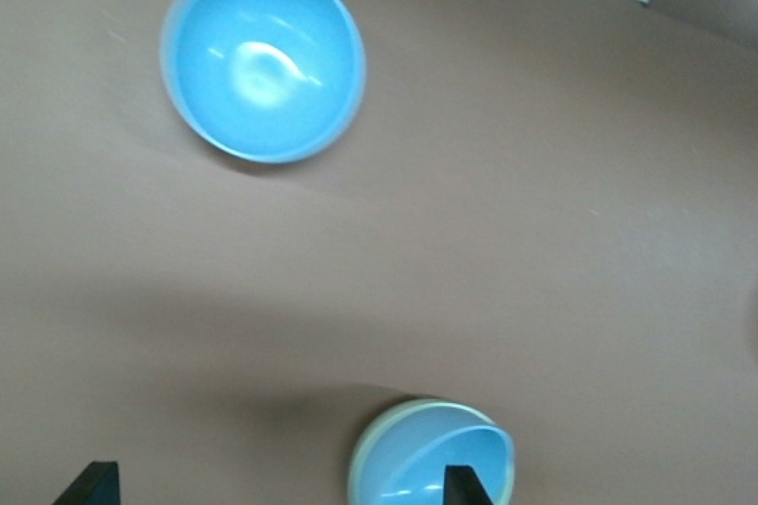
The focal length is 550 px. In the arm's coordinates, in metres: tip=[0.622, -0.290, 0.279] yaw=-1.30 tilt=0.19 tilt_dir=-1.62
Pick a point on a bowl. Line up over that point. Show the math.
Bowl: pixel (262, 50)
Going straight down, the gripper lands at: (242, 297)
Gap right in the image ≈ 0.022 m
Gap up in the image ≈ 0.190 m
Image right, in the arm's axes = (cos(yaw), sin(yaw)) = (cos(-1.30), sin(-1.30)) = (0.267, -0.964)
Image up, in the arm's axes = (-sin(yaw), cos(yaw)) = (0.964, 0.267)
Move = gap right * image right + gap up * image up = 0.022 * (0.267, -0.964) + 0.190 * (0.964, 0.267) = (0.189, 0.030) m
Goal = tip + move = (0.622, -0.290) + (0.189, 0.030) = (0.811, -0.260) m
Length of the move = sqrt(0.189^2 + 0.030^2) = 0.191 m
Lined up before the move (within 0.02 m)? 0.191 >= 0.02, so no
